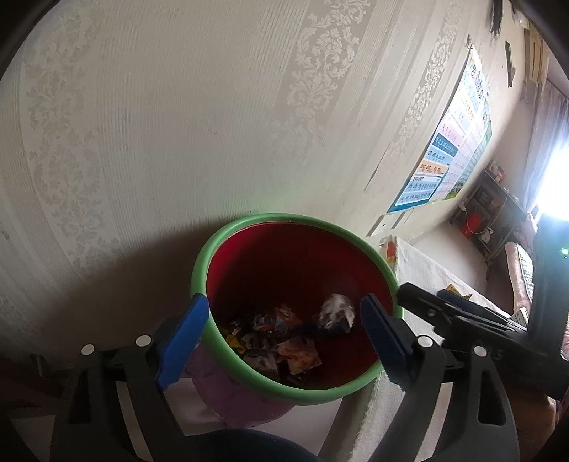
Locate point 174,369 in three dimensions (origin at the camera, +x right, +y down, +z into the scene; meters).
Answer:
(-0.044, 0.052, 0.068)

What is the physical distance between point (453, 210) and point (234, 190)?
213.2cm

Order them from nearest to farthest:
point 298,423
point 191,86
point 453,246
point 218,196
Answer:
point 191,86 → point 218,196 → point 298,423 → point 453,246

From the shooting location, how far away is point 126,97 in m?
0.11

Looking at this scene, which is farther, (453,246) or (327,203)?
(453,246)

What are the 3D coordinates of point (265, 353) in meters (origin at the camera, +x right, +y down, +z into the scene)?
(-0.029, 0.173, 0.302)

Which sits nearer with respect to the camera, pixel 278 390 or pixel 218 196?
pixel 278 390

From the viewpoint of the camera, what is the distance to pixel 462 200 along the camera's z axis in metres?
1.65

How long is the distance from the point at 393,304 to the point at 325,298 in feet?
0.44

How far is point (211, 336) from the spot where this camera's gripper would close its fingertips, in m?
0.08

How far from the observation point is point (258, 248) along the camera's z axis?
0.31 meters

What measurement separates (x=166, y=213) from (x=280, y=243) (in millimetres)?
167

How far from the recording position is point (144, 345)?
0.07 metres

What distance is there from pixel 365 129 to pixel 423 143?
0.832ft

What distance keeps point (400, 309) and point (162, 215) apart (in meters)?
0.30

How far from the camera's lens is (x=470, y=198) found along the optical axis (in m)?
1.65

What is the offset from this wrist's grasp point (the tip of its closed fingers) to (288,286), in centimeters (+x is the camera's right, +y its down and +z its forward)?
(0.6, 4.5, 23.9)

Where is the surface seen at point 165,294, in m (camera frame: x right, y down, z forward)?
(-0.199, 0.091, 0.320)

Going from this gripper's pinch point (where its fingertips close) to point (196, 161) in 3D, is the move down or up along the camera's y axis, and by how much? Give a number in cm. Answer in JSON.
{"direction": "up", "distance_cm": 11.4}

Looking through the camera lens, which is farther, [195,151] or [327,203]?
[327,203]

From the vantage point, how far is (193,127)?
17.1cm

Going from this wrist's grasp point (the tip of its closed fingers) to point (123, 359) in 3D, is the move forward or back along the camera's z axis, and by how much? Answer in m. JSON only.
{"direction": "back", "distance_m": 0.075}

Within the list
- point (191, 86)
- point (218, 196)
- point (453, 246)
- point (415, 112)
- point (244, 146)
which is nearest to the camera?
point (191, 86)

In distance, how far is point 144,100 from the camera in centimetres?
12.4

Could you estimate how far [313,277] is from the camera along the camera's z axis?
35.1 cm

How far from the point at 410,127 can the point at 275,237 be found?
34.3 centimetres

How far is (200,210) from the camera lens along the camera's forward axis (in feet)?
0.81
